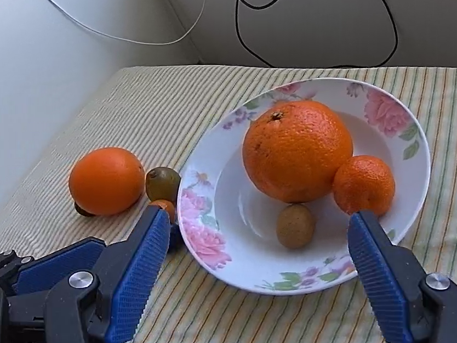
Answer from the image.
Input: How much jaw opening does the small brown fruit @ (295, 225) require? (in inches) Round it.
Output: 1 in.
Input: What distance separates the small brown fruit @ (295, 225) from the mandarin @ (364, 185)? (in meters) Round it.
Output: 0.05 m.
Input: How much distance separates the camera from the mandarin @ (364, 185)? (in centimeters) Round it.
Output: 18 cm.
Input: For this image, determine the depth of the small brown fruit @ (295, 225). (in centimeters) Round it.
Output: 20 cm.
